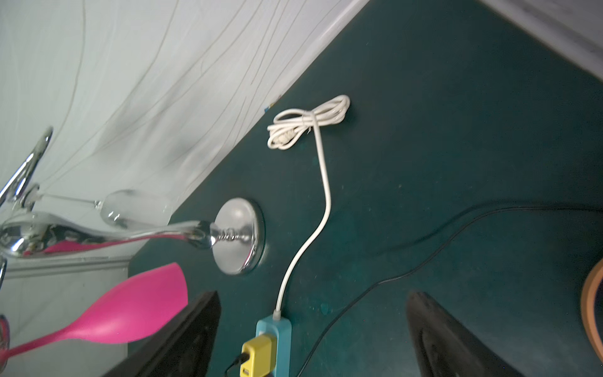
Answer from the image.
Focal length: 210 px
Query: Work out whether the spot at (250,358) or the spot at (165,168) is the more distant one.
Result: The spot at (165,168).
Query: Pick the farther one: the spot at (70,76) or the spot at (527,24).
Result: The spot at (70,76).
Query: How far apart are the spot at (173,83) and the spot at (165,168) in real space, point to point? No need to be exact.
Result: Around 231 millimetres.
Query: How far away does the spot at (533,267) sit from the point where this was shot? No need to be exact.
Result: Around 205 millimetres.
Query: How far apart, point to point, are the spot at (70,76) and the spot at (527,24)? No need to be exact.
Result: Around 610 millimetres.
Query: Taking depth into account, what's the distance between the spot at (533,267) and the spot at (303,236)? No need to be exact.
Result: Around 273 millimetres.
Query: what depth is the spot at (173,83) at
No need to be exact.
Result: Around 379 millimetres.
